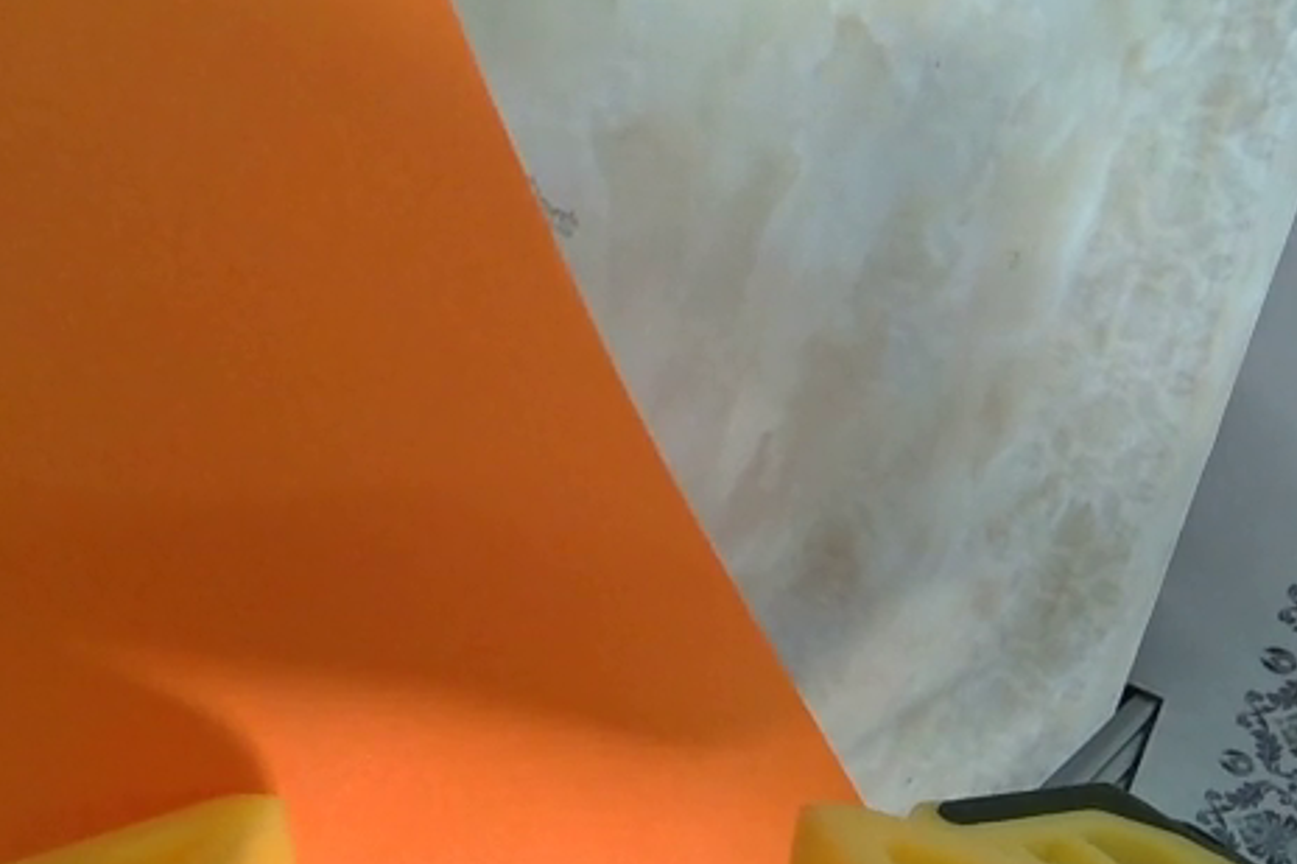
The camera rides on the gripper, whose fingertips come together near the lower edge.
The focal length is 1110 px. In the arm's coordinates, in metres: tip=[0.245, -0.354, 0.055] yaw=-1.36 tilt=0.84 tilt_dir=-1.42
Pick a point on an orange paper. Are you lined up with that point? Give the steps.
Orange paper: pixel (79, 275)
Where the gripper would land if it went straight down: (399, 747)
Offset right in the image ≈ -0.015 m
Offset up in the image ≈ 0.047 m
Image right, in the arm's axes = (cos(yaw), sin(yaw)) = (cos(-1.36), sin(-1.36)) = (0.209, -0.978)
Image up, in the arm's axes = (-sin(yaw), cos(yaw)) = (0.978, 0.209)
Move = offset right * image right + offset up * image up = -0.015 * (0.209, -0.978) + 0.047 * (0.978, 0.209) = (0.043, 0.024) m
Target = tip + move = (0.245, -0.354) + (0.043, 0.024) = (0.288, -0.330) m
Length of the move = sqrt(0.043^2 + 0.024^2) = 0.049 m
Lined up (within 0.02 m)? 0.049 >= 0.02, so no
